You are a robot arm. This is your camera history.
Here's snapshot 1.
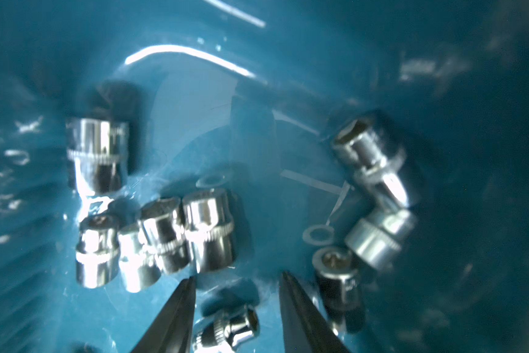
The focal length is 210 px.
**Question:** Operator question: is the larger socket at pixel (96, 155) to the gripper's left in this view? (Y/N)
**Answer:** Y.

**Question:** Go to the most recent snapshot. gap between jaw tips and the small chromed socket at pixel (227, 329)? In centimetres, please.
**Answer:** Approx. 1.5 cm.

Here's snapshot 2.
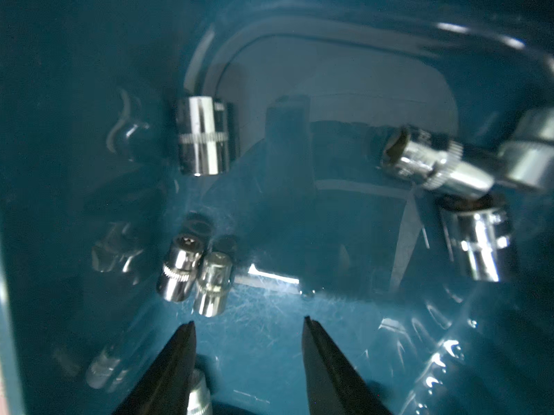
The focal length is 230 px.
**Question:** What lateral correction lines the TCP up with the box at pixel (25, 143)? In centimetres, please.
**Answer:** Left by 4.5 cm.

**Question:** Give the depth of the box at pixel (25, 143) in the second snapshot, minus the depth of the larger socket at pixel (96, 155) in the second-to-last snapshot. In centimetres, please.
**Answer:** -2.4 cm.

